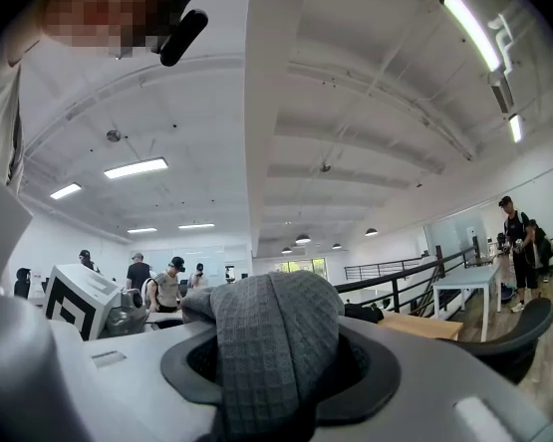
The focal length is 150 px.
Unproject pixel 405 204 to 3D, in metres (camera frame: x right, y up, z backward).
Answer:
(5.156, 0.775, -4.991)

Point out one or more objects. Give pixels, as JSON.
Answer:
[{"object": "waffle-knit cloth", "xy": [270, 342]}]

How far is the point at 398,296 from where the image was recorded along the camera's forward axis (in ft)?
4.648

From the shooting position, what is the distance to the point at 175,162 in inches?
123.55

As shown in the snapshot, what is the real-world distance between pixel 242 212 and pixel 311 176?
10.877 ft

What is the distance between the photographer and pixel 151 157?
278.7 cm

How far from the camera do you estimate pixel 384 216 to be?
5.895m

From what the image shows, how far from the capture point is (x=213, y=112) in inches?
86.93

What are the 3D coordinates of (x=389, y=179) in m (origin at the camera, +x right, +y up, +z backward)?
(3.926, 1.533, -4.527)

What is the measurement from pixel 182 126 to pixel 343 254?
26.520 feet

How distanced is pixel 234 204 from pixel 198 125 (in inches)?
133.41

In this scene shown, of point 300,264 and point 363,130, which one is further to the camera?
point 300,264

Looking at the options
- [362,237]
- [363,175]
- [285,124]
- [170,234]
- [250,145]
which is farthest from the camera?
[362,237]

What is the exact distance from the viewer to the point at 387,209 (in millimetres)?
5757

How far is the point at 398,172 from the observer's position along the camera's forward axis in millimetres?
4090

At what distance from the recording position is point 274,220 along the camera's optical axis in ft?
20.627

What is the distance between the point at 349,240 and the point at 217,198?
6435 mm

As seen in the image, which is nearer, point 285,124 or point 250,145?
point 250,145
